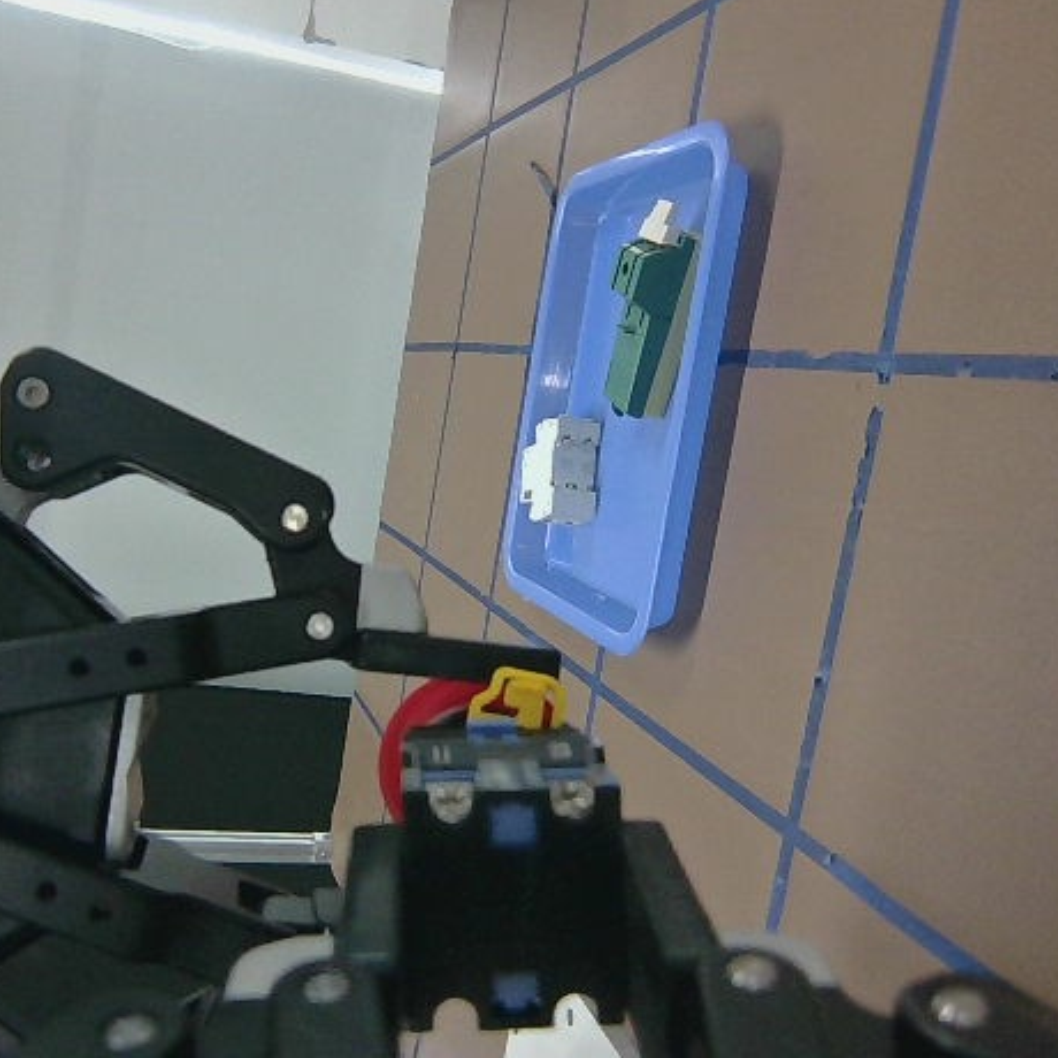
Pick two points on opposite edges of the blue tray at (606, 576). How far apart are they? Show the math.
Actual size: about 33.0 cm
Opposite edges: (578, 629), (661, 141)
Size in the image = sqrt((661 - 578)^2 + (629 - 141)^2) = 495 px
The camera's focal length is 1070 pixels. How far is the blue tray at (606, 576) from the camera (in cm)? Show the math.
Distance from the camera = focal length * actual size / size in the image = 1070 * 33.0 / 495 = 71.3 cm
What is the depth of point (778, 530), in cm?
57.7
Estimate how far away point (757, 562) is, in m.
0.59
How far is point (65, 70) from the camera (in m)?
1.86
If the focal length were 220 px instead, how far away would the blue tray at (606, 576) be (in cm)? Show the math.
Distance from the camera = focal length * actual size / size in the image = 220 * 33.0 / 495 = 14.7 cm
